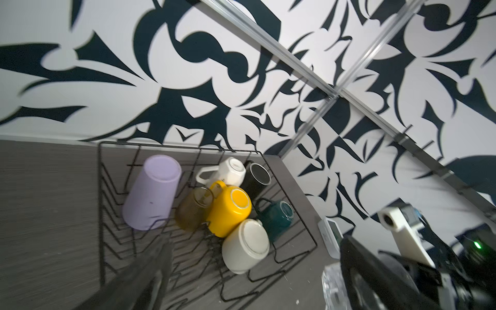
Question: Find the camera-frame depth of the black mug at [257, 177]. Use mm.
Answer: 519 mm

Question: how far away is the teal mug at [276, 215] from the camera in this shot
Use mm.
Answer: 451 mm

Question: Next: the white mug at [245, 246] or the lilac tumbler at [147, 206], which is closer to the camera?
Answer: the lilac tumbler

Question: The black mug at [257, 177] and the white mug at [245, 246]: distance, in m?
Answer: 0.196 m

